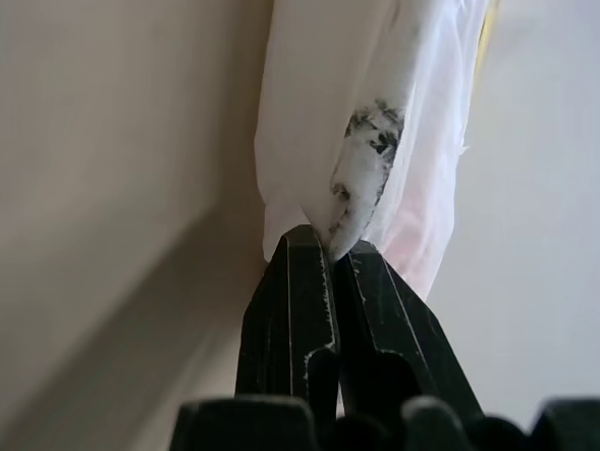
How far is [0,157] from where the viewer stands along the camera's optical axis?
6.1cm

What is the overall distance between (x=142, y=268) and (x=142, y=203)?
14 millimetres

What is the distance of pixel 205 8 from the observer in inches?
3.22

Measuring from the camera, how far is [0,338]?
0.209 ft

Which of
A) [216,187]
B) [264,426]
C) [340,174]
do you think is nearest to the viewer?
[264,426]

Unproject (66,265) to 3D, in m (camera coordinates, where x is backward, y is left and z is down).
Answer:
(-0.071, 0.042, 0.007)

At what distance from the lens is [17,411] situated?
0.225 feet

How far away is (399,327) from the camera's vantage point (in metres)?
0.063

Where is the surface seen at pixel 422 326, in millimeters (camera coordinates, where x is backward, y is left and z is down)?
(-64, -19, 16)

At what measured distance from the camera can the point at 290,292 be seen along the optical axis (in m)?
0.065

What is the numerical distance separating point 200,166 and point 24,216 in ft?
0.130

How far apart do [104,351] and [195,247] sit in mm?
31

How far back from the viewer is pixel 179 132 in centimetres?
8.6

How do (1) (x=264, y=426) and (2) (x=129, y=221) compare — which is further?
(2) (x=129, y=221)

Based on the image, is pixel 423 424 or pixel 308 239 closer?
pixel 423 424

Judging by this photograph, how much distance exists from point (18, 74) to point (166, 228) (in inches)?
1.58

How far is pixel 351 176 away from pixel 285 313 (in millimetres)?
26

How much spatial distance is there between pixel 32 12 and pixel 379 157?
0.060 m

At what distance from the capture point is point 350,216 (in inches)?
2.79

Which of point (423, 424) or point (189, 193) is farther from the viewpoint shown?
point (189, 193)

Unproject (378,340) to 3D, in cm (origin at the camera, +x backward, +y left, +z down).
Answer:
(-6.1, -1.2, 1.7)

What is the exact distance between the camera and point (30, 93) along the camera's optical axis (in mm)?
62

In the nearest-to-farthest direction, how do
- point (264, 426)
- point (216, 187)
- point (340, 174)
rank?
point (264, 426)
point (340, 174)
point (216, 187)
